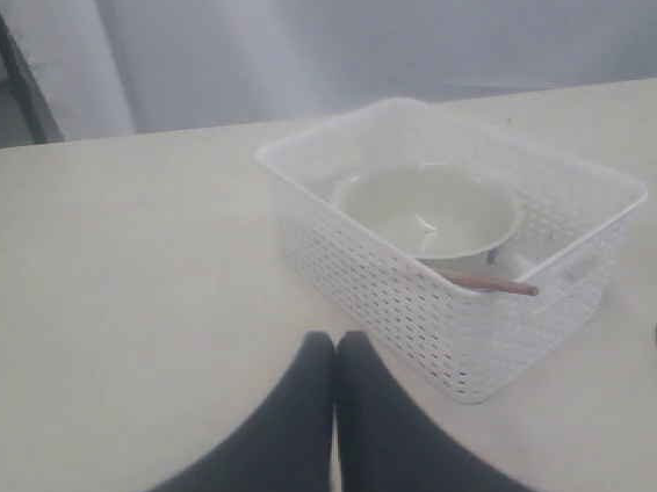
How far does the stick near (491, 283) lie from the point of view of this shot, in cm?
27 cm
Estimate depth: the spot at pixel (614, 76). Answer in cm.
97 cm
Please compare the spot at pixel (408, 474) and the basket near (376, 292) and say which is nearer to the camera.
The spot at pixel (408, 474)
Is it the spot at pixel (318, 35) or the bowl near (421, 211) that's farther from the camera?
The spot at pixel (318, 35)
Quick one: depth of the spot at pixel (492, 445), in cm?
30 cm
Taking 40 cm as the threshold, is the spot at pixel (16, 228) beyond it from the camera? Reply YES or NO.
YES
